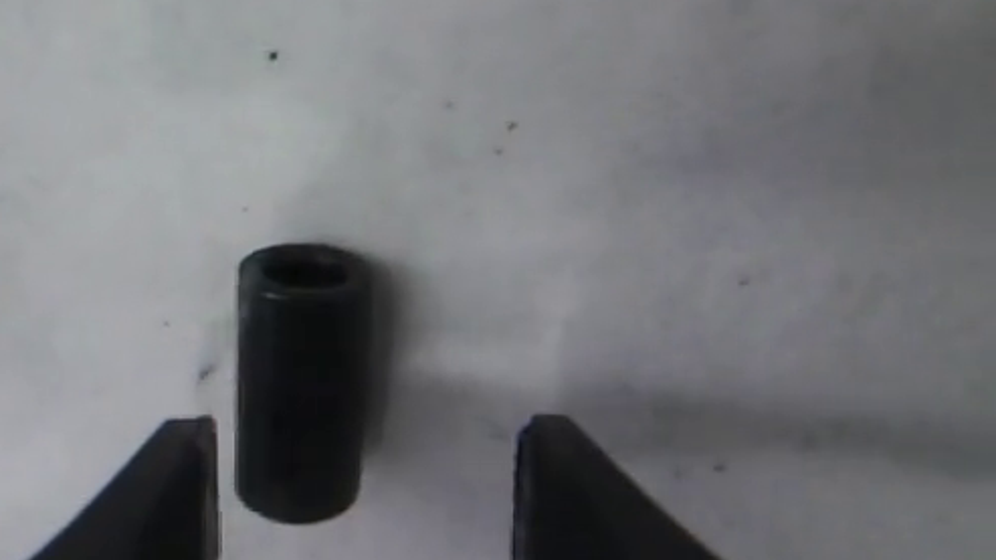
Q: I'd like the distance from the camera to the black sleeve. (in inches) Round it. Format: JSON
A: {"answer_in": 5}
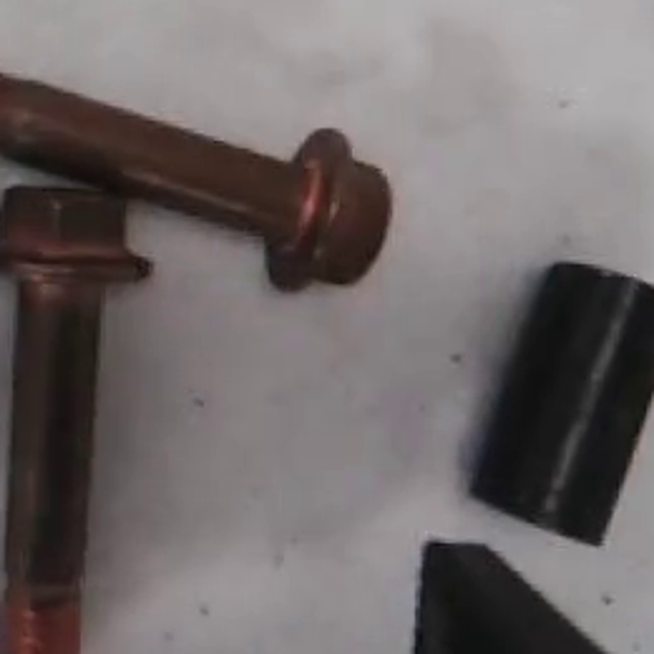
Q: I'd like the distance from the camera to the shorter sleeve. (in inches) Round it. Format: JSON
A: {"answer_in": 6}
